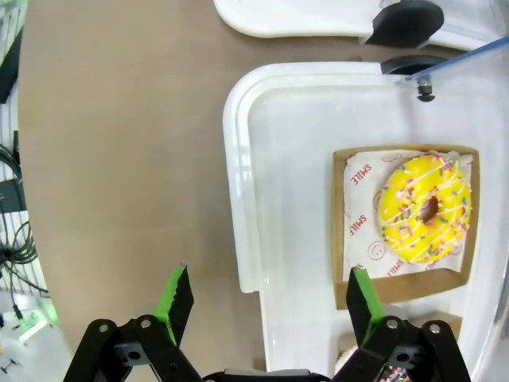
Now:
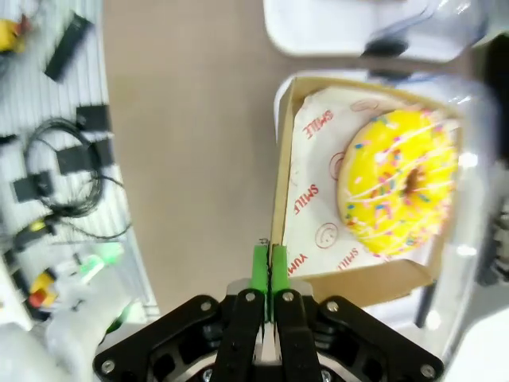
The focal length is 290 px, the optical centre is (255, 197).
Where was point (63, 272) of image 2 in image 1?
[8, 322]
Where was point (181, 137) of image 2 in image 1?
[93, 172]
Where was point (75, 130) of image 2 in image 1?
[11, 160]
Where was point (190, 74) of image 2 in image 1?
[107, 78]
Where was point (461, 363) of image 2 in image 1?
out of view
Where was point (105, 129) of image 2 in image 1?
hidden
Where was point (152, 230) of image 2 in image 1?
[69, 299]
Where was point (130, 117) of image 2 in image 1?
[36, 142]
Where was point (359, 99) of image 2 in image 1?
moved
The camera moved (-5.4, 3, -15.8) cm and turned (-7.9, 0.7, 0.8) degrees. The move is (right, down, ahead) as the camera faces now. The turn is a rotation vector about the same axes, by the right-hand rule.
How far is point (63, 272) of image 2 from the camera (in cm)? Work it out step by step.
In image 1: (8, 322)
Lens distortion: too large to triangulate
Depth by eye ≈ 60.4 cm
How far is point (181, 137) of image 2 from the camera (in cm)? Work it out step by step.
In image 1: (93, 172)
Lens distortion: too large to triangulate
Depth by eye ≈ 39.9 cm
